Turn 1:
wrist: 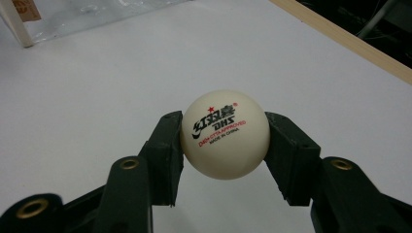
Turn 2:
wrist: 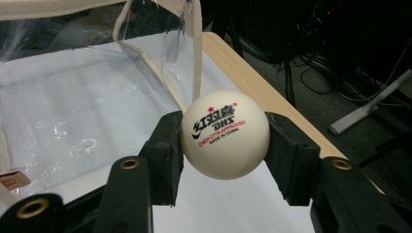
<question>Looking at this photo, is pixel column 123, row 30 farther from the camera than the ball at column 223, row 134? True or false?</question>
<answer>true</answer>
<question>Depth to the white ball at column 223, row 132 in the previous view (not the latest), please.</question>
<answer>7.6 cm</answer>
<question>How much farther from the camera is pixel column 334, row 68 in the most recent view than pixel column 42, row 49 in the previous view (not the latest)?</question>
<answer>132.6 cm</answer>
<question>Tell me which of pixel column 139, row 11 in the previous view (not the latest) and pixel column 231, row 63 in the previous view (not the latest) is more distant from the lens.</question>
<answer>pixel column 139, row 11 in the previous view (not the latest)</answer>
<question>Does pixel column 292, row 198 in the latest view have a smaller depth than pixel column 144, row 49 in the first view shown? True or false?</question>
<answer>true</answer>
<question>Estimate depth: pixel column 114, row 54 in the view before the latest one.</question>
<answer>25.3 cm</answer>
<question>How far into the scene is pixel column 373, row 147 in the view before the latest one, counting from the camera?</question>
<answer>22.1 cm</answer>
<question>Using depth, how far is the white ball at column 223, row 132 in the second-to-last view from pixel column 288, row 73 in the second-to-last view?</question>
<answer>22.7 cm</answer>
